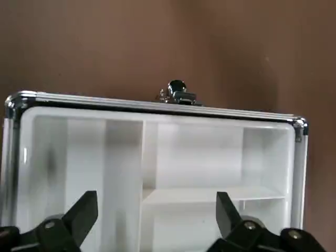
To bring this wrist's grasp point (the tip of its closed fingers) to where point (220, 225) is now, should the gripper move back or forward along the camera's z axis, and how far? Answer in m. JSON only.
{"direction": "back", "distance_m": 0.028}

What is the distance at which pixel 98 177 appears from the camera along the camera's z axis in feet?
0.618

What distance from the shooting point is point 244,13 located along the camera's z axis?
0.310 metres

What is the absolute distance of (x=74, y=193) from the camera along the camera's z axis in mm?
183

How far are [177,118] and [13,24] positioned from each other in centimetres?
23.1

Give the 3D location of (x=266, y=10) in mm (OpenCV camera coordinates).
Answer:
(155, -188, 320)

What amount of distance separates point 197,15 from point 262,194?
251 mm

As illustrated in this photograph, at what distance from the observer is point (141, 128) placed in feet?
0.620

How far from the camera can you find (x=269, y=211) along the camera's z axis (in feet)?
0.693

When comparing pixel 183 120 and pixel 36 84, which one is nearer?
pixel 183 120

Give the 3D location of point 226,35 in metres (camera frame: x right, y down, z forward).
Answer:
(0.086, -0.140, 0.303)

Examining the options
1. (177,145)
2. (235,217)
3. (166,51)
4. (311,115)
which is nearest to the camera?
(235,217)

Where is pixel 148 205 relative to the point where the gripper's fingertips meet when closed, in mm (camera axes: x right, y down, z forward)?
(-11, 23, 38)

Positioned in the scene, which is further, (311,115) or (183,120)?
(311,115)

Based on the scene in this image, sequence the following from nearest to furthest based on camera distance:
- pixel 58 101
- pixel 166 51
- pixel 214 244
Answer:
pixel 214 244 < pixel 58 101 < pixel 166 51

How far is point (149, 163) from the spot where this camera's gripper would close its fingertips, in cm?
4.5

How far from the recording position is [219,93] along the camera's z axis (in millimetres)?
301

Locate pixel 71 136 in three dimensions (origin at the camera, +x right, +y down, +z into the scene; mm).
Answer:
(-86, 7, 180)

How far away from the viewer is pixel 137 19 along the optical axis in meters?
0.271

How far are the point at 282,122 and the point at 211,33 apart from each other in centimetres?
17.6

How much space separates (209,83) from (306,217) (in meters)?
0.282

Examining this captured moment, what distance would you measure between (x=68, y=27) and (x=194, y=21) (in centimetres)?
16.9

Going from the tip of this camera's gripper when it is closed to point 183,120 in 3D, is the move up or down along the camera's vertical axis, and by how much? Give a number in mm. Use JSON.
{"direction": "up", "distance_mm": 58}

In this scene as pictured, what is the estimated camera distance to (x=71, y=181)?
0.597 feet

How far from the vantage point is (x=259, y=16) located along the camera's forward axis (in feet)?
1.039

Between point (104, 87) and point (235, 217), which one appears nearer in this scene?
point (235, 217)

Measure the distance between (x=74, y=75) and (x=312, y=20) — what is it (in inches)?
15.34
